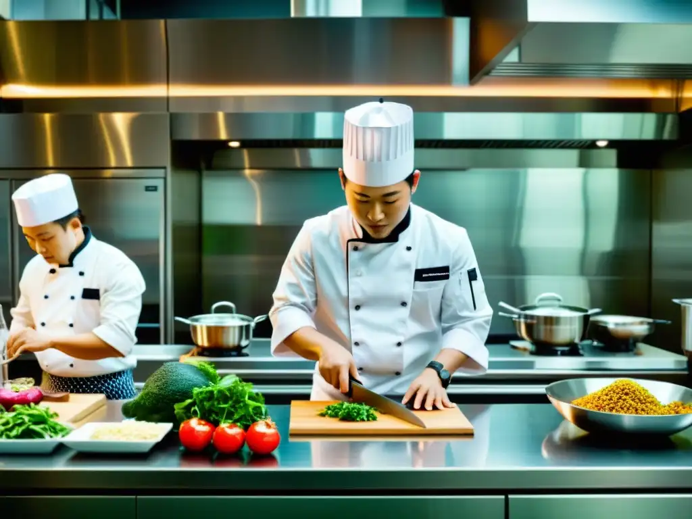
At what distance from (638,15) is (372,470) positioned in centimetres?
196

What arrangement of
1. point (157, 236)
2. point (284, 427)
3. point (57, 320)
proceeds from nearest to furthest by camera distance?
point (284, 427)
point (57, 320)
point (157, 236)

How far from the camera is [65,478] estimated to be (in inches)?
54.1

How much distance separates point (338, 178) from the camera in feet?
13.1

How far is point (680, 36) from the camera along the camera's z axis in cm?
250

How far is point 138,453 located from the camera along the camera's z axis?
4.80 ft

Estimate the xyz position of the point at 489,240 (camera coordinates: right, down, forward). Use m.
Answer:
(0.90, -0.12, 4.13)

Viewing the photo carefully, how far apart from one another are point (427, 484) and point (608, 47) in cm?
202

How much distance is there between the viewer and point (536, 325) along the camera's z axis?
129 inches

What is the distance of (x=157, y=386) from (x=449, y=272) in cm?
92

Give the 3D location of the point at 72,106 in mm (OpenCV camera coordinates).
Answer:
(-1571, -879, 3773)

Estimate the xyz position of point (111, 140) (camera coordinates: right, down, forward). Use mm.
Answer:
(-1279, -646, 3576)

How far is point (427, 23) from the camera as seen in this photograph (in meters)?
3.60

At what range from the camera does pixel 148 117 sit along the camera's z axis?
3562 mm

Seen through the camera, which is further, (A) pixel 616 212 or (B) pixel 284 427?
(A) pixel 616 212

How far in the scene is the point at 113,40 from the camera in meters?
3.70

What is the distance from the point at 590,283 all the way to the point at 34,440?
3.48 metres

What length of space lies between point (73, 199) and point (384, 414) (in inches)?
58.9

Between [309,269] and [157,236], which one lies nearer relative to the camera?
[309,269]

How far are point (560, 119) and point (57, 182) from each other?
2.55m

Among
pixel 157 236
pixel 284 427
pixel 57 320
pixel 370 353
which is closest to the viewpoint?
pixel 284 427

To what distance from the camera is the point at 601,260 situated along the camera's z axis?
411 centimetres

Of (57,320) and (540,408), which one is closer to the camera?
(540,408)
